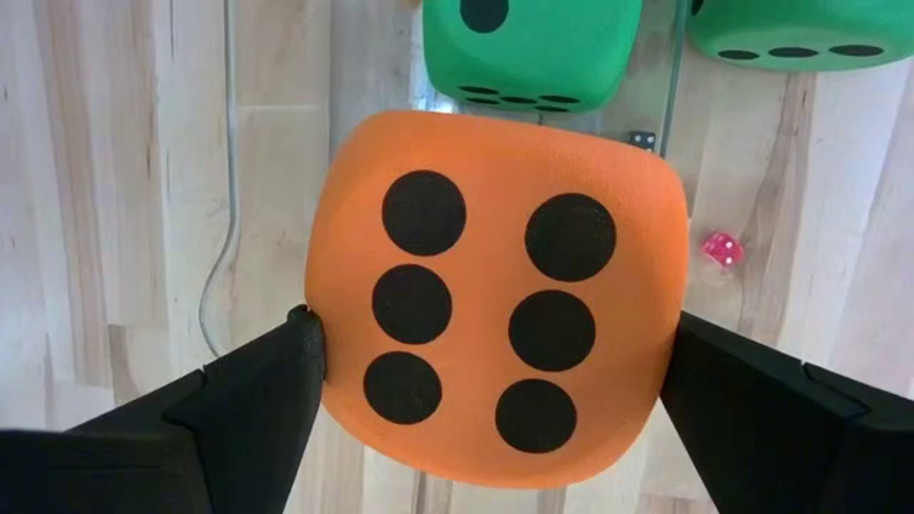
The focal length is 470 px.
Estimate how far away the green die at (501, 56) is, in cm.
17.4
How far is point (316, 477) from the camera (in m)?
0.311
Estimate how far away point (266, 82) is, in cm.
26.1
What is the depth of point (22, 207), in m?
0.294
